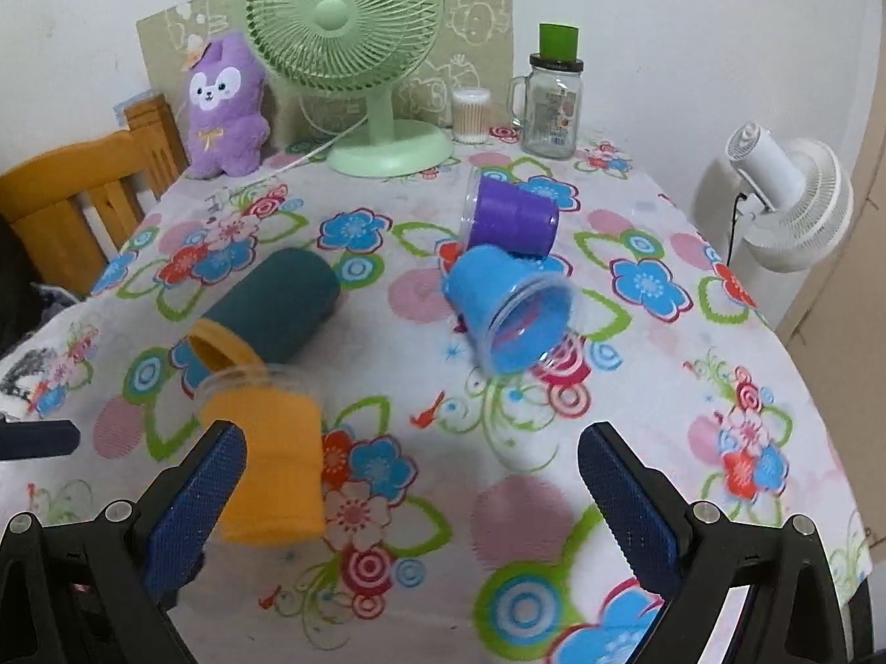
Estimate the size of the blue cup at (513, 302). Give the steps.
True span ≈ 8.7 cm
Endpoints: (485, 245), (541, 358)
Span in pixels = √((541 − 485)² + (358 − 245)²) = 126 px
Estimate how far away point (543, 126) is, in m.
0.471
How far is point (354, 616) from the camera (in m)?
0.159
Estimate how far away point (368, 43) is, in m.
0.336
